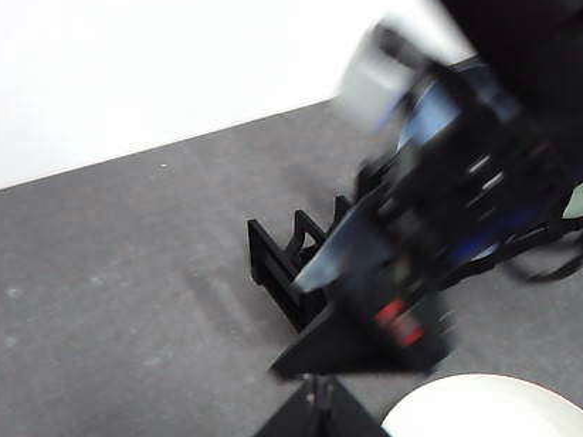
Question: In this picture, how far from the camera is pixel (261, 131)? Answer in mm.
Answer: 915 millimetres.

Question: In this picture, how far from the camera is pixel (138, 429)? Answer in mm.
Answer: 535 millimetres.

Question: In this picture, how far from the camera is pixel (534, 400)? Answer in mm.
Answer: 531 millimetres.

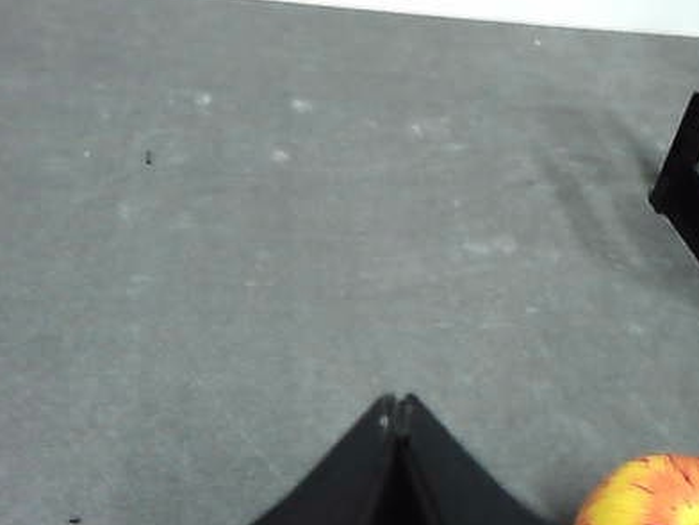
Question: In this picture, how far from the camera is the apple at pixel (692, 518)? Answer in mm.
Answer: 240 millimetres.

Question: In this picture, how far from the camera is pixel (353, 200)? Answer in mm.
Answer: 473 millimetres.

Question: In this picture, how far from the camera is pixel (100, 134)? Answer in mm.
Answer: 498 millimetres.

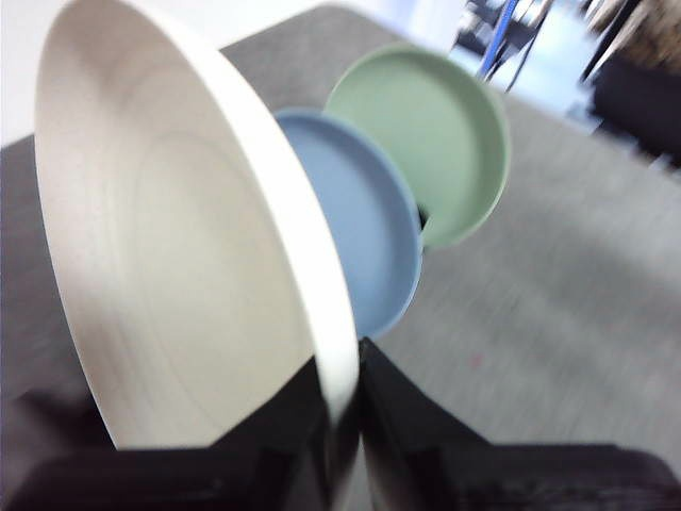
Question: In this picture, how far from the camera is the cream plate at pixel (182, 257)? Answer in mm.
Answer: 181 millimetres.

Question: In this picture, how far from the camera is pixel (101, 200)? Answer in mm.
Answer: 211 millimetres.

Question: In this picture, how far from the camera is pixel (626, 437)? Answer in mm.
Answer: 444 millimetres.

